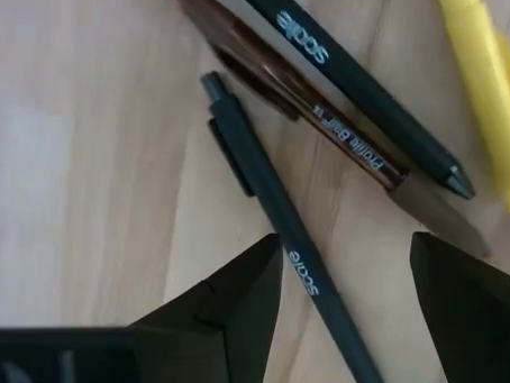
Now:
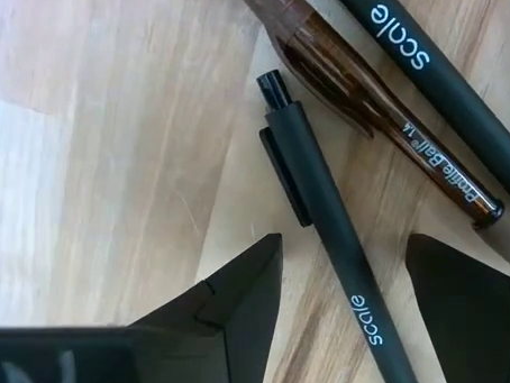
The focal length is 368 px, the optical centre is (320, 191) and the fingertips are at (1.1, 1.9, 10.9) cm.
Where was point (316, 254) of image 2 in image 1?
[259, 218]
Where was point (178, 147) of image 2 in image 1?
[149, 138]
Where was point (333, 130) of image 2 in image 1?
[266, 118]
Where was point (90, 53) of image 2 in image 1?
[79, 61]
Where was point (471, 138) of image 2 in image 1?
[374, 116]
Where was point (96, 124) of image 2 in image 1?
[88, 121]
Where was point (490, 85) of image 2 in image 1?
[392, 74]
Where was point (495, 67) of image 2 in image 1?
[393, 58]
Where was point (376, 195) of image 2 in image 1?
[307, 170]
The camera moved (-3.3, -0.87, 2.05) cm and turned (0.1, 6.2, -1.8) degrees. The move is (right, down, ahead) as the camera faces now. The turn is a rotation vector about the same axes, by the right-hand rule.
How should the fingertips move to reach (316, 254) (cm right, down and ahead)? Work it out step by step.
Same point in image 1: (259, 218)
Lens distortion: small
Corrected for the turn = (259, 218) rotated by (-0.1, -6.2, 1.8) degrees = (216, 217)
Parallax in x = 216 - 316 = -100 px
Pixels from centre = 216 - 320 = -104 px
Depth = (focal length * move right - pixels from centre * move ahead) / parallax = (368 * (-3.3) - (-104) * 2.05) / (-100) = (-1214.4 - (-213.2)) / (-100) = -1001.2 / (-100) = 10.0 cm
Right of the camera = (x - centre x) * depth / focal length = (316 - 320) * 10.0 / 368 = -0.1 cm
Down from the camera = (y - centre y) * depth / focal length = (254 - 191) * 10.0 / 368 = 1.7 cm
Offset = (right, down, depth) - fingertips = (-0.1, 1.7, 10.0) - (1.1, 1.9, 10.9) = (-1.2, -0.2, -0.9) cm
Between the fingers? yes
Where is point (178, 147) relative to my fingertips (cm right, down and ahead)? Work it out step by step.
Same point in image 1: (149, 138)
Lens distortion: small
Corrected for the turn = (149, 138) rotated by (-0.1, -6.2, 1.8) degrees = (100, 129)
Parallax in x = 100 - 178 = -78 px
Pixels from centre = 100 - 320 = -220 px
Depth = (focal length * move right - pixels from centre * move ahead) / parallax = (368 * (-3.3) - (-220) * 2.05) / (-78) = (-1214.4 - (-451)) / (-78) = -763.4 / (-78) = 9.8 cm
Right of the camera = (x - centre x) * depth / focal length = (178 - 320) * 9.8 / 368 = -3.8 cm
Down from the camera = (y - centre y) * depth / focal length = (147 - 191) * 9.8 / 368 = -1.2 cm
Offset = (right, down, depth) - fingertips = (-3.8, -1.2, 9.8) - (1.1, 1.9, 10.9) = (-4.9, -3.1, -1.1) cm
Between the fingers? no
